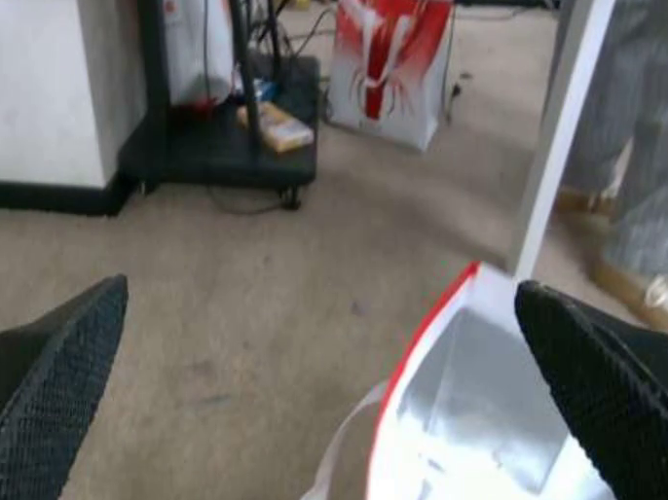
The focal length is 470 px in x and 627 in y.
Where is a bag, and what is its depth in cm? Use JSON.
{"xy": [392, 48], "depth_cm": 115.9}
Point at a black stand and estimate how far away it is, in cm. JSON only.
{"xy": [210, 150], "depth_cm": 102.2}
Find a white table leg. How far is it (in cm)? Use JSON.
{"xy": [594, 14], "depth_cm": 64.4}
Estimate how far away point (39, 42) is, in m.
0.827
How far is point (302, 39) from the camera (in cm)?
197.3
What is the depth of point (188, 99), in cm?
108.9
